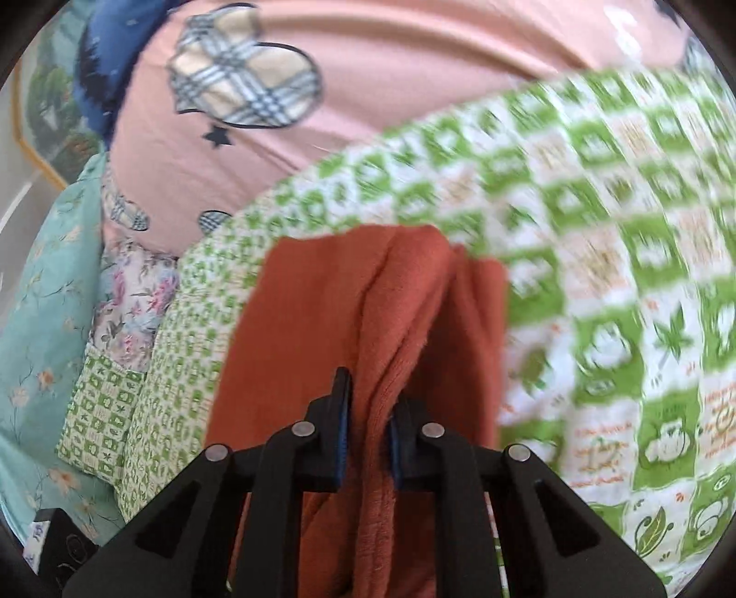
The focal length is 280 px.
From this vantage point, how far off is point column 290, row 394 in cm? The depth of point column 290, row 394 is 16.7 cm.
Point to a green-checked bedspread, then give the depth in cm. column 598, row 275, 10.7 cm
